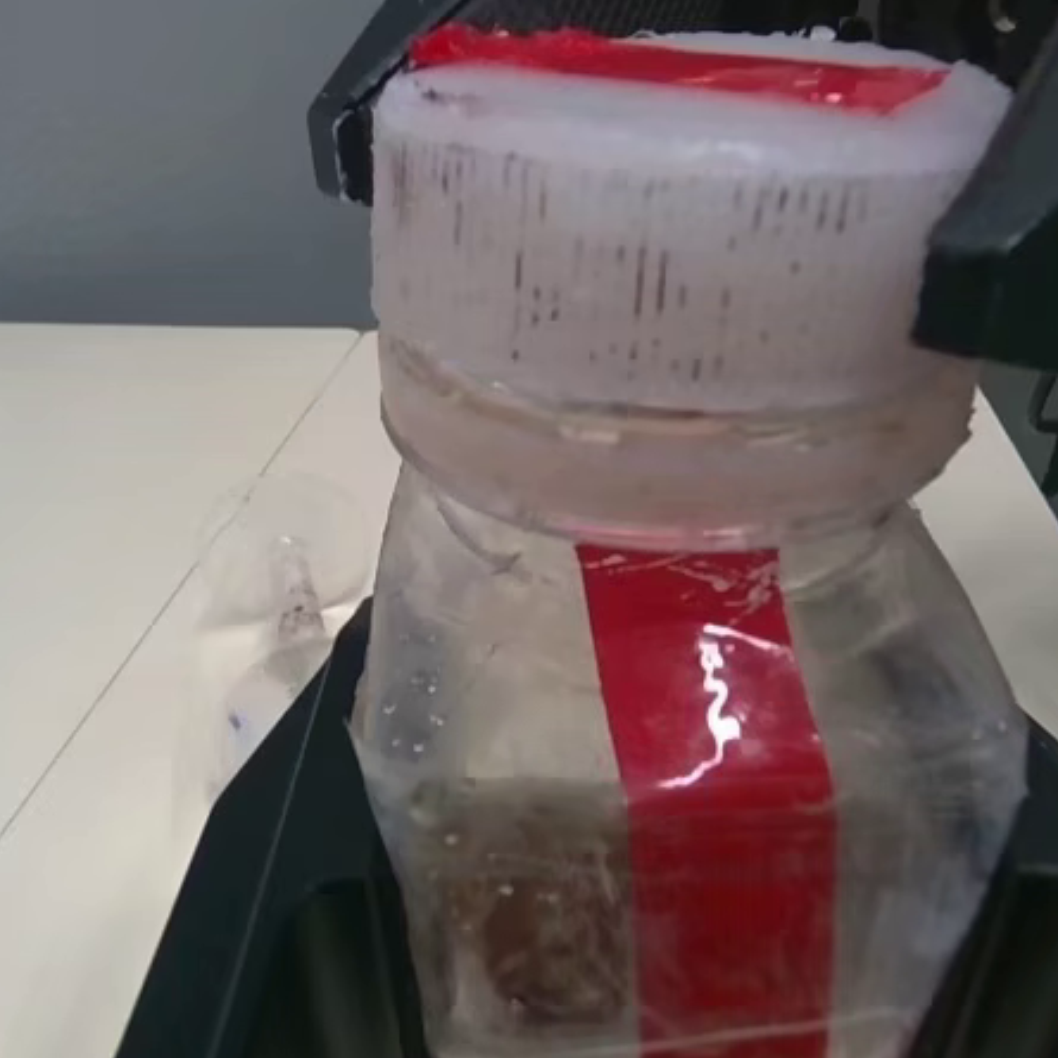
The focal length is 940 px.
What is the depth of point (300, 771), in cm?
6.5
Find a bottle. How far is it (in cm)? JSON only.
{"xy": [690, 738], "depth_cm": 5.8}
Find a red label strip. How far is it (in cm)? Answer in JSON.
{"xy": [733, 926], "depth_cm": 5.8}
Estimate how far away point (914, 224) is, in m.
0.052
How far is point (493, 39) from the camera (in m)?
0.061
